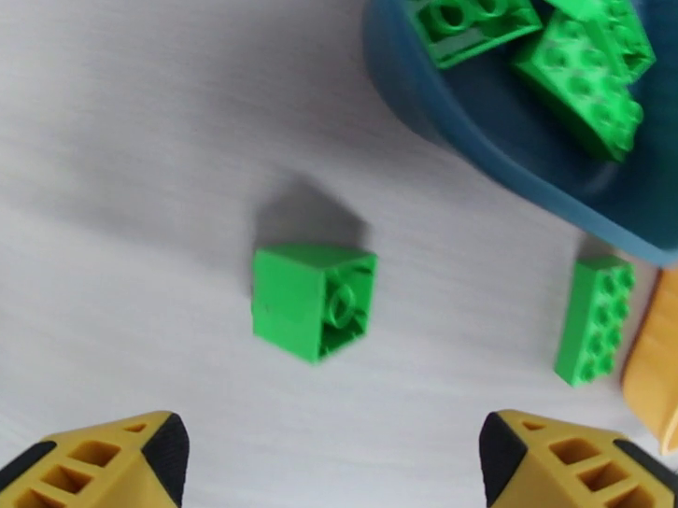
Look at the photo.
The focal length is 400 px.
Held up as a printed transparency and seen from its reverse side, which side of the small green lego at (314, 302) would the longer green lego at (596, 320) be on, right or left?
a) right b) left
b)
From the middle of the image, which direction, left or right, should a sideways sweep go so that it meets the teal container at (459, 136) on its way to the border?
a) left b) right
b)
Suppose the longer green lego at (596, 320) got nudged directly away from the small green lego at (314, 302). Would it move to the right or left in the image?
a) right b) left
a)
